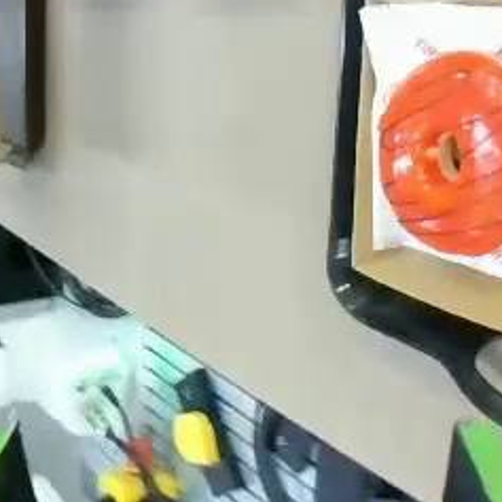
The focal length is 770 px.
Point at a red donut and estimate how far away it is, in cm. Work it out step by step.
Location: (467, 140)
Edges: (467, 54), (467, 255)
Size in the image = 255 - 54 = 201 px
True size ≈ 9.1 cm
Distance from the camera = focal length * true size / size in the image = 770 * 9.1 / 201 = 34.9 cm
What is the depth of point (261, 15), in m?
0.496
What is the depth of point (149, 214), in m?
0.658
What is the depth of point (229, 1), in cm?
52.3
